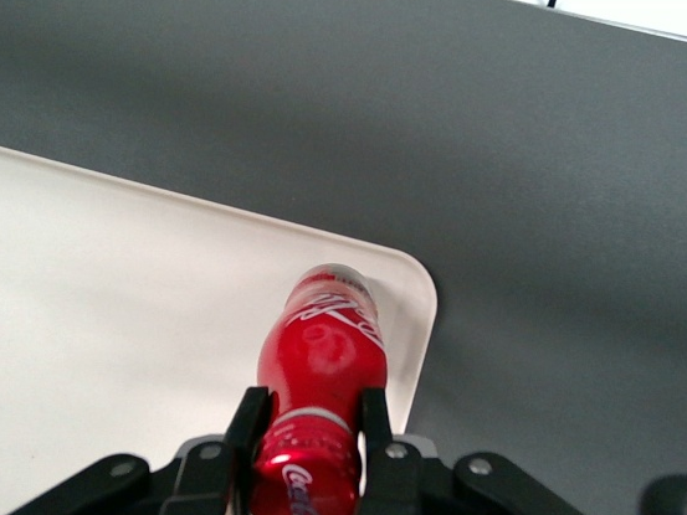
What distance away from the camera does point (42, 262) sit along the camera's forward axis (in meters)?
0.340

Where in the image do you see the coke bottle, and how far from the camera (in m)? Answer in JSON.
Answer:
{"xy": [316, 372], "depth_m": 0.159}

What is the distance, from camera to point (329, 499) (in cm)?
12.0

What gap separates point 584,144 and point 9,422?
0.446m

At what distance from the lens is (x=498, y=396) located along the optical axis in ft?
1.054

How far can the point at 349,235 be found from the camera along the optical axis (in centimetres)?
32.8

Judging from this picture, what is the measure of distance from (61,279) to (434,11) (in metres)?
0.324

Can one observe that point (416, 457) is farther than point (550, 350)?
No

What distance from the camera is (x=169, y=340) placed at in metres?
0.333

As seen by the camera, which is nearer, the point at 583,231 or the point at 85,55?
the point at 583,231

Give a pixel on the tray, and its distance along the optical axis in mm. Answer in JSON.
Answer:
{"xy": [121, 298], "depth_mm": 336}

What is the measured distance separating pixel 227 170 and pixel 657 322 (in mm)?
307

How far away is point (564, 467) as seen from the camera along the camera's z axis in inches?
12.53

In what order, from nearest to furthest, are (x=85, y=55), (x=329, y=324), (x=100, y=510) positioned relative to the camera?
1. (x=100, y=510)
2. (x=329, y=324)
3. (x=85, y=55)

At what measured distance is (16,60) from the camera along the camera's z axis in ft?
1.126

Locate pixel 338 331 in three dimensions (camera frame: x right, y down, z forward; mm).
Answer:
(-2, 28, 178)

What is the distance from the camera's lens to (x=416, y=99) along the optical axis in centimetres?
32.7

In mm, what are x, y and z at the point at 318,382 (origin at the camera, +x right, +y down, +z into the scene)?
(-8, 40, 155)

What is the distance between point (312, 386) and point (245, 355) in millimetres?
189
